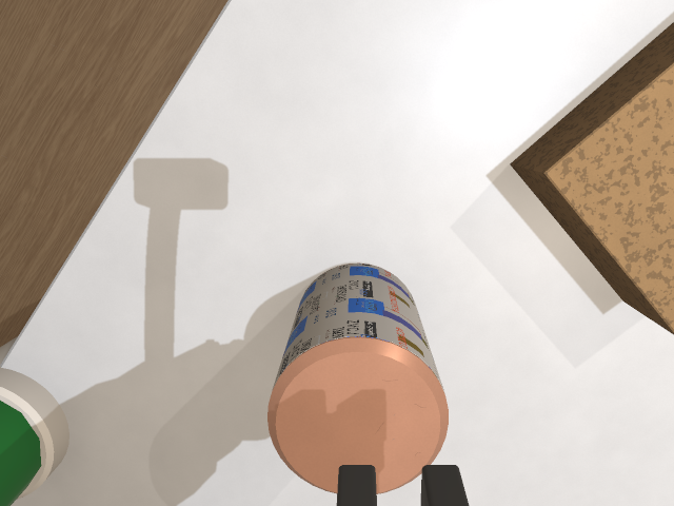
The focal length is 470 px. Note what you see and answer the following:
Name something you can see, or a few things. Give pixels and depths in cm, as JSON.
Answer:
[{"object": "can", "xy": [357, 383], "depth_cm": 18.4}]

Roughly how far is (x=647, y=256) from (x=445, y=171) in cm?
11.0

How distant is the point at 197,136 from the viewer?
0.270m

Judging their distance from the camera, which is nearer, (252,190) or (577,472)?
(252,190)

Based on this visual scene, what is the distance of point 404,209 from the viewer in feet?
0.905

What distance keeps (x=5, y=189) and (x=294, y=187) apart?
909 millimetres

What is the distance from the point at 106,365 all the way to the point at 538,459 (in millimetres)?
293

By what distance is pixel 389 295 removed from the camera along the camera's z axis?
0.238 metres

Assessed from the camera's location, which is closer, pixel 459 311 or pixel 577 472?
pixel 459 311

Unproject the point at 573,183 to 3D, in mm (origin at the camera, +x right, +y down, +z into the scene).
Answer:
(110, -32, 217)

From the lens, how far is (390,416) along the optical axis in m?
0.187

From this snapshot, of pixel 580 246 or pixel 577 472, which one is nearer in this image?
pixel 580 246

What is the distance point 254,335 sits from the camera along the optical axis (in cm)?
30.1

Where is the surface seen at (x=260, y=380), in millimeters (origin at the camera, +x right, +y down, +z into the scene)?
(-49, 82, 309)

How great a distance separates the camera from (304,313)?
23.6 centimetres

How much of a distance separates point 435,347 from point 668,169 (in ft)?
0.519

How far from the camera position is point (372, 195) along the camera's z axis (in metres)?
0.275

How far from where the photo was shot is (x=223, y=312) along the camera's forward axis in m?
0.298
